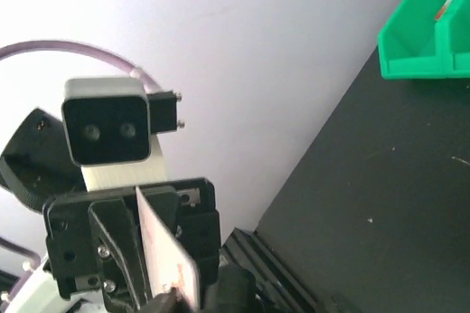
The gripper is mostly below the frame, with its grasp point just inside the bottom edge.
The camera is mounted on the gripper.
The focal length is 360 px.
Input: move needed by the fingertips to reach the card located at (172, 268), gripper frame
I need it in cm. Number only. Use signs: + is left and up and forward.
Output: (2, 1, 1)
